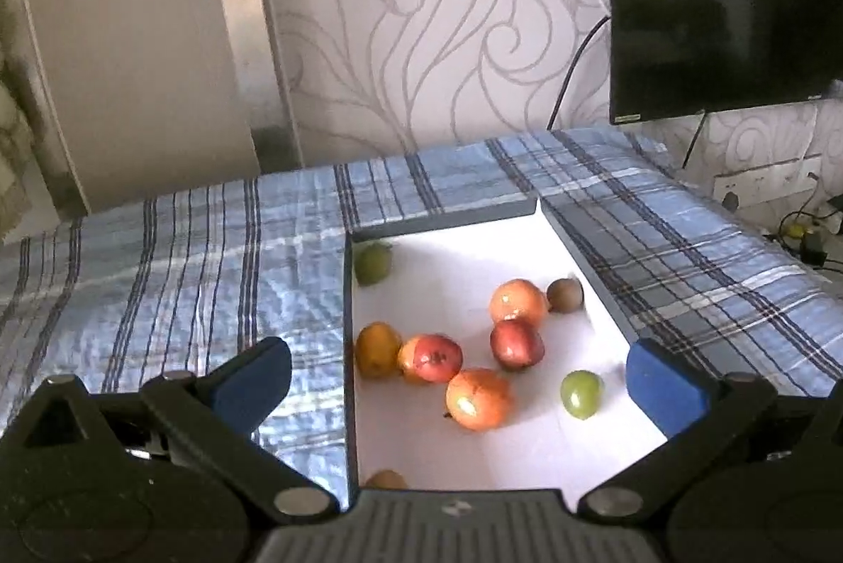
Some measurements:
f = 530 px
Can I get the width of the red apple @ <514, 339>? Approximately 3.1 cm
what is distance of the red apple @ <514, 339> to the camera Approximately 32.0 cm
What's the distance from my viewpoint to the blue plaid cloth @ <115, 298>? Approximately 44.6 cm
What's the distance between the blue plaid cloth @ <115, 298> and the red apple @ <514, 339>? Approximately 39.7 cm
